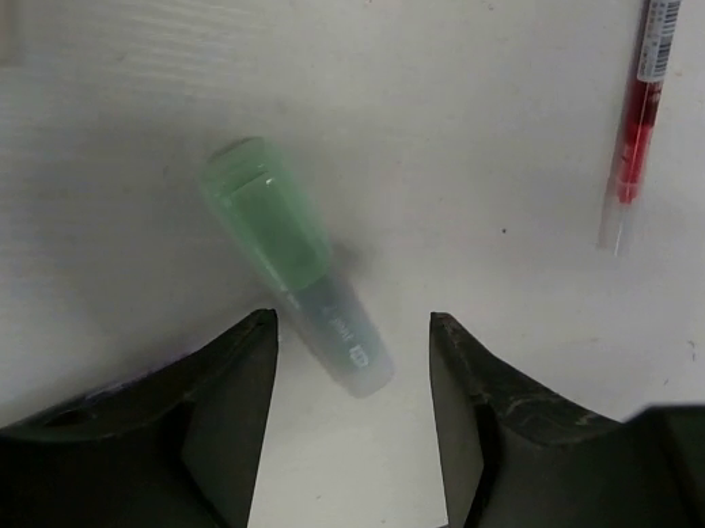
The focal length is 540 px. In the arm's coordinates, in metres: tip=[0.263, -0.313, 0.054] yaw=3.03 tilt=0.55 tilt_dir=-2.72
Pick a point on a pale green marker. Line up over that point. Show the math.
Pale green marker: pixel (296, 265)
Spot straight below the gripper: (316, 276)
Offset right in the image ≈ -0.006 m
Offset up in the image ≈ 0.005 m
Image right, in the arm's axes = (cos(yaw), sin(yaw)) = (cos(3.03), sin(3.03)) = (-0.994, 0.111)
Image up, in the arm's axes = (-sin(yaw), cos(yaw)) = (-0.111, -0.994)
Move = offset right · image right + offset up · image up = -0.006 · (-0.994, 0.111) + 0.005 · (-0.111, -0.994) = (0.005, -0.006) m
Target = tip + move = (0.263, -0.313) + (0.005, -0.006) = (0.268, -0.319) m
Distance to move = √(0.005² + (-0.006)²) = 0.008 m
Already lined up (within 0.02 m)? 0.008 < 0.02, so yes
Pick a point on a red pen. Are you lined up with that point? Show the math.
Red pen: pixel (641, 83)
Spot straight below the gripper: (316, 276)
Offset right in the image ≈ 0.136 m
Offset up in the image ≈ 0.039 m
Image right, in the arm's axes = (cos(yaw), sin(yaw)) = (cos(3.03), sin(3.03)) = (-0.994, 0.111)
Image up, in the arm's axes = (-sin(yaw), cos(yaw)) = (-0.111, -0.994)
Move = offset right · image right + offset up · image up = 0.136 · (-0.994, 0.111) + 0.039 · (-0.111, -0.994) = (-0.140, -0.024) m
Target = tip + move = (0.263, -0.313) + (-0.140, -0.024) = (0.123, -0.337) m
Distance to move = √((-0.140)² + (-0.024)²) = 0.142 m
Lined up (within 0.02 m)? 0.142 ≥ 0.02, so no
